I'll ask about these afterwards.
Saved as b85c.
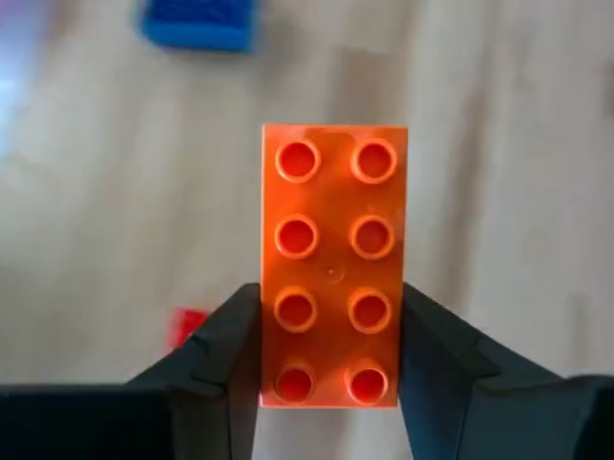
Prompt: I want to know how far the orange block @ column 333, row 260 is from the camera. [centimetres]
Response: 9.1 centimetres

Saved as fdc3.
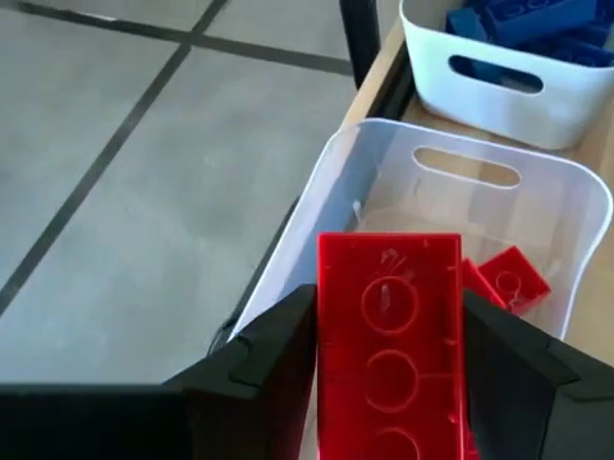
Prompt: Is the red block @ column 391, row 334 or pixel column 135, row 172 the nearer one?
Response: the red block @ column 391, row 334

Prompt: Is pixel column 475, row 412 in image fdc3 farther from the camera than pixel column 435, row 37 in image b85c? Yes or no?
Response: no

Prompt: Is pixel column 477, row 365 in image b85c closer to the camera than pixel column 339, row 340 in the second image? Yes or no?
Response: yes

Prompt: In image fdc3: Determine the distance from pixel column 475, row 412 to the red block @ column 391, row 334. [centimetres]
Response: 2.2 centimetres

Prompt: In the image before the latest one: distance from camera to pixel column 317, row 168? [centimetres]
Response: 9.0 centimetres

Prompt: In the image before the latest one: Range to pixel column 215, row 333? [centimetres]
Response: 7.5 centimetres

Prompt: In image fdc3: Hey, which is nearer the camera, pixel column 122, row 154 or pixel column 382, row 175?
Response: pixel column 382, row 175

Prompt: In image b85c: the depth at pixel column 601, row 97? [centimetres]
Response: 21.9 centimetres

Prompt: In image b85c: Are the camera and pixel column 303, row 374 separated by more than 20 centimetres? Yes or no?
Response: no

